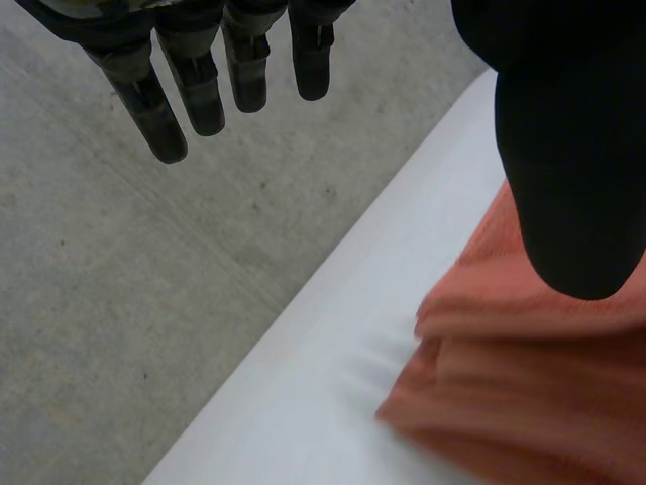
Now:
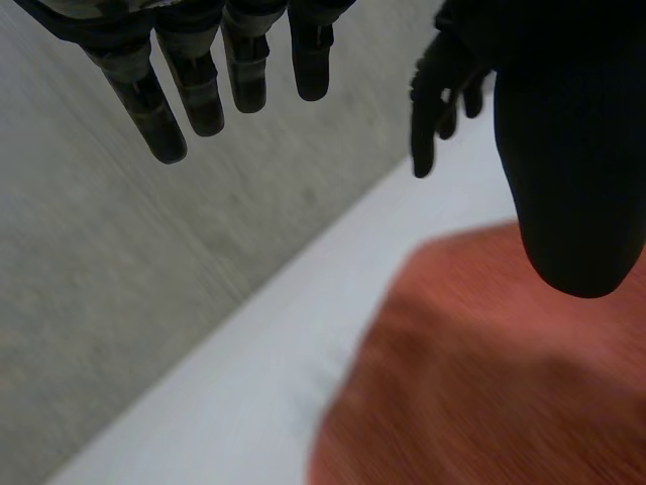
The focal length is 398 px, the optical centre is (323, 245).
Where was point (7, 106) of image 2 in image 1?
[30, 153]
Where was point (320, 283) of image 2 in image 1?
[355, 277]
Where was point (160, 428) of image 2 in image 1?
[217, 446]
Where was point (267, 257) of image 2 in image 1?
[298, 261]
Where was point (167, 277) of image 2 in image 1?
[202, 296]
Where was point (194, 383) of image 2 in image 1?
[244, 396]
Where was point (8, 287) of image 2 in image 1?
[54, 326]
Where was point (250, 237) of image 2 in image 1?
[278, 245]
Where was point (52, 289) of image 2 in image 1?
[95, 323]
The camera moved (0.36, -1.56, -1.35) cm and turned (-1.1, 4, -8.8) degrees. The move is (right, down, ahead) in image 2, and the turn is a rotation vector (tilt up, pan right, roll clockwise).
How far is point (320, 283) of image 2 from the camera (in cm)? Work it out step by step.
Match in image 1: (355, 277)
Lens distortion: small
Corrected for the turn = (355, 277) rotated by (1.1, -4, 8.8) degrees = (323, 272)
Shift in y = 272 - 283 = -11 px
Pixels from centre = 272 - 245 = 27 px
Depth = (focal length * move down - pixels from centre * move ahead) / shift = (398 * (-1.56) - 27 * (-1.35)) / (-11) = (-620.88 - (-36.45)) / (-11) = -584.43 / (-11) = 53.1 cm
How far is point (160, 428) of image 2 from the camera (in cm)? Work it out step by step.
Match in image 1: (217, 446)
Lens distortion: small
Corrected for the turn = (217, 446) rotated by (1.1, -4, 8.8) degrees = (158, 420)
Shift in y = 420 - 428 = -8 px, too small to triangulate
Estimated depth ~ 45.9 cm
